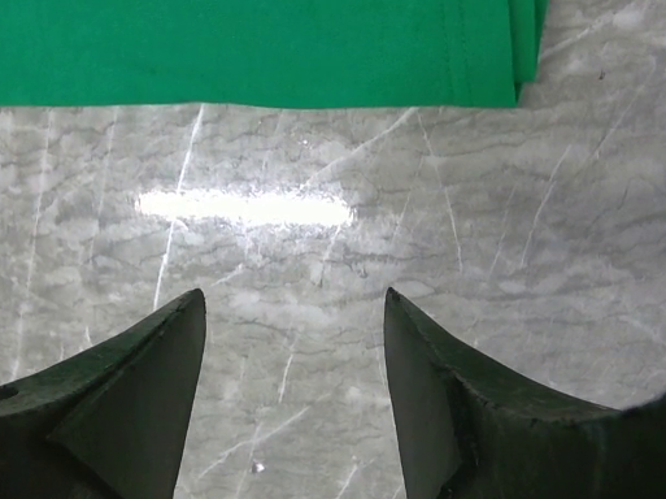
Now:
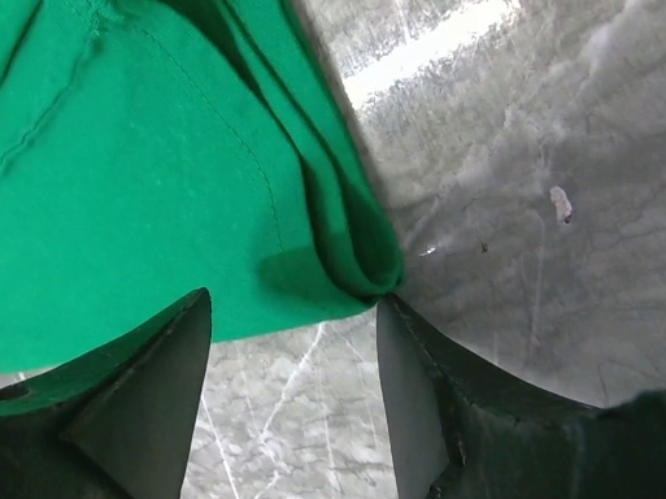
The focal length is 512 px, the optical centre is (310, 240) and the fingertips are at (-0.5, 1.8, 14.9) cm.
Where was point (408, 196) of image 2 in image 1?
[566, 20]
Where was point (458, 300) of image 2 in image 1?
[556, 114]
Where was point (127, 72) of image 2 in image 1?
out of view
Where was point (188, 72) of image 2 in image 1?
out of view
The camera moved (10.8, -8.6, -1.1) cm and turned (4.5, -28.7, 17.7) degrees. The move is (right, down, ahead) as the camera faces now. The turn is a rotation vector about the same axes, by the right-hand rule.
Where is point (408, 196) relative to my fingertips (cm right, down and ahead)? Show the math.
Match in image 1: (566, 20)
Lens distortion: small
Corrected for the turn = (566, 20) rotated by (-4.5, 28.7, -17.7) degrees = (875, -168)
Disparity in x = 875 - 408 = 467 px
Pixels from centre = 875 - 310 = 565 px
Depth = (focal length * move right - pixels from centre * move ahead) / disparity = (512 * 10.8 - 565 * (-1.1)) / 467 = (5529.6 - (-621.5)) / 467 = 6151.1 / 467 = 13.2 cm
Right of the camera = (x - centre x) * depth / focal length = (408 - 310) * 13.2 / 512 = 2.5 cm
Down from the camera = (y - centre y) * depth / focal length = (196 - 240) * 13.2 / 512 = -1.1 cm
From the fingertips = (right, down, depth) - fingertips = (2.5, -1.1, 13.2) - (-0.5, 1.8, 14.9) = (3.0, -2.9, -1.7) cm
Between the fingers? no
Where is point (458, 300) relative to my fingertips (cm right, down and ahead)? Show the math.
Match in image 1: (556, 114)
Lens distortion: small
Corrected for the turn = (556, 114) rotated by (-4.5, 28.7, -17.7) degrees = (915, -45)
Disparity in x = 915 - 458 = 457 px
Pixels from centre = 915 - 310 = 605 px
Depth = (focal length * move right - pixels from centre * move ahead) / disparity = (512 * 10.8 - 605 * (-1.1)) / 457 = (5529.6 - (-665.5)) / 457 = 6195.1 / 457 = 13.6 cm
Right of the camera = (x - centre x) * depth / focal length = (458 - 310) * 13.6 / 512 = 3.9 cm
Down from the camera = (y - centre y) * depth / focal length = (300 - 240) * 13.6 / 512 = 1.6 cm
From the fingertips = (right, down, depth) - fingertips = (3.9, 1.6, 13.6) - (-0.5, 1.8, 14.9) = (4.4, -0.2, -1.3) cm
Between the fingers? maybe
